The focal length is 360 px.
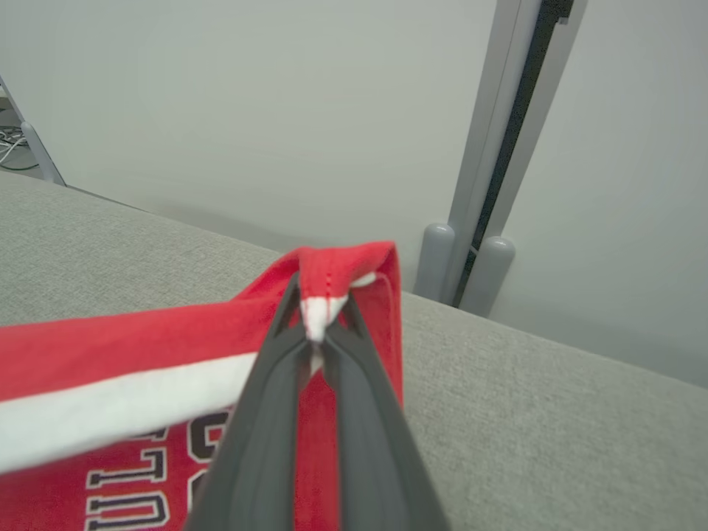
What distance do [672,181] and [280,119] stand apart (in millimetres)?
423

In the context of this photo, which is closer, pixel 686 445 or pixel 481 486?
pixel 481 486

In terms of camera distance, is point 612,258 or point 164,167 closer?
point 612,258

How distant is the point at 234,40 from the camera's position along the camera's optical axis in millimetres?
419

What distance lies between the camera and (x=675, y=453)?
0.182m

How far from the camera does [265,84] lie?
440mm

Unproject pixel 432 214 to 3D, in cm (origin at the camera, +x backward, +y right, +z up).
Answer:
(-47.0, 9.9, 6.7)

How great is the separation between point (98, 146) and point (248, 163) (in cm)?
36.5

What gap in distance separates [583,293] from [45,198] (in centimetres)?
60.4

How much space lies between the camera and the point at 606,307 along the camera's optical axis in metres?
0.458

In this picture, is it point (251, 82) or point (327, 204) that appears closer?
point (251, 82)

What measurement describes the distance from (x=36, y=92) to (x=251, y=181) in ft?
1.609

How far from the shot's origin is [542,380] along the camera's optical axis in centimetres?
20.1

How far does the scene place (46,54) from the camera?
1.799ft

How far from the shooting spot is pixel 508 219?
438mm

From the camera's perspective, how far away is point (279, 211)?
564mm

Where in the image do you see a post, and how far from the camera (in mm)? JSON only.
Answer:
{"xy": [485, 147], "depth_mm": 398}

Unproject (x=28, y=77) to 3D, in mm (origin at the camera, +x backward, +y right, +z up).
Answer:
(-594, -605, 352)
